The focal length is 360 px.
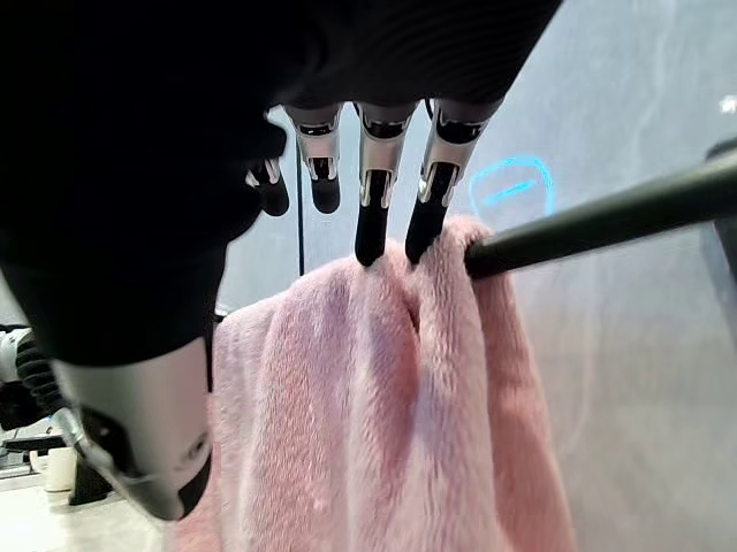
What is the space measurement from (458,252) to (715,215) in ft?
0.220

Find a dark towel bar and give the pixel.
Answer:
[622, 212]

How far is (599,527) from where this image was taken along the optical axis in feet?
0.681

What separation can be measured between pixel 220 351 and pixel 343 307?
0.097 meters

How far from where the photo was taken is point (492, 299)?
135mm

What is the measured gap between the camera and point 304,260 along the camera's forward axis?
50.6cm

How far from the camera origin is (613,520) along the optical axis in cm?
20.4

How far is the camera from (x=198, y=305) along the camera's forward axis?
67mm

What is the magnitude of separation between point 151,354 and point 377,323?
10.1 cm

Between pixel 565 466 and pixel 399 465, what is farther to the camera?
pixel 565 466

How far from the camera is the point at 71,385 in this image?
0.067 m

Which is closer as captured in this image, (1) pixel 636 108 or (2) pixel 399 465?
(2) pixel 399 465

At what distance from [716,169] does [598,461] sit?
0.190m

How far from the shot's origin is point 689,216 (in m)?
0.094

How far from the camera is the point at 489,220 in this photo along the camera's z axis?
0.301 metres

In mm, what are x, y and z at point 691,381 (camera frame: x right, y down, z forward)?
(181, 47, 192)

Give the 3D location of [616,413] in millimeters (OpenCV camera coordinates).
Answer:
(156, 71, 214)
